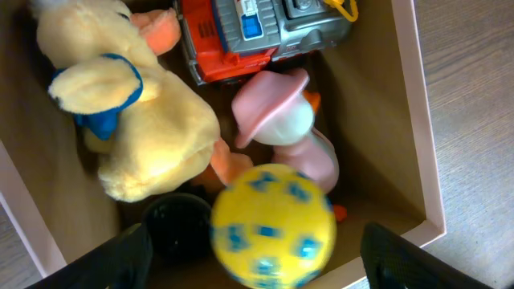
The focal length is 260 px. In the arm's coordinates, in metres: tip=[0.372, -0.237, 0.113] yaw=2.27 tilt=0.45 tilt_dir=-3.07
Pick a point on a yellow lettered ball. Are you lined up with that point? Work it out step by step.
Yellow lettered ball: at (274, 221)
Spot straight below the gripper: (245, 221)
Error right in the picture ≈ 0.011 m
Error up in the picture ≈ 0.001 m
Picture right, in the arm's axes = (cos(yaw), sin(yaw)) = (cos(2.27), sin(2.27)) = (-0.644, 0.765)
Picture up, in the arm's axes = (-sin(yaw), cos(yaw)) = (-0.765, -0.644)
Move = error right * picture right + error up * picture up = 0.011 * (-0.644, 0.765) + 0.001 * (-0.765, -0.644) = (-0.008, 0.008) m
Target = tip + move = (0.372, -0.237) + (-0.008, 0.008) = (0.364, -0.229) m
Length of the move = sqrt((-0.008)^2 + 0.008^2) = 0.011 m
Lined up (within 0.02 m)? 0.011 < 0.02, so yes
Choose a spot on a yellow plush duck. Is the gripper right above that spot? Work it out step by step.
Yellow plush duck: at (125, 97)
Spot straight below the gripper: (245, 221)
Error right in the picture ≈ -0.049 m
Error up in the picture ≈ 0.053 m
Picture right, in the arm's axes = (cos(yaw), sin(yaw)) = (cos(2.27), sin(2.27)) = (-0.644, 0.765)
Picture up, in the arm's axes = (-sin(yaw), cos(yaw)) = (-0.765, -0.644)
Move = error right * picture right + error up * picture up = -0.049 * (-0.644, 0.765) + 0.053 * (-0.765, -0.644) = (-0.009, -0.072) m
Target = tip + move = (0.372, -0.237) + (-0.009, -0.072) = (0.363, -0.309) m
Length of the move = sqrt((-0.009)^2 + (-0.072)^2) = 0.073 m
Lined up (within 0.02 m)? 0.073 >= 0.02, so no
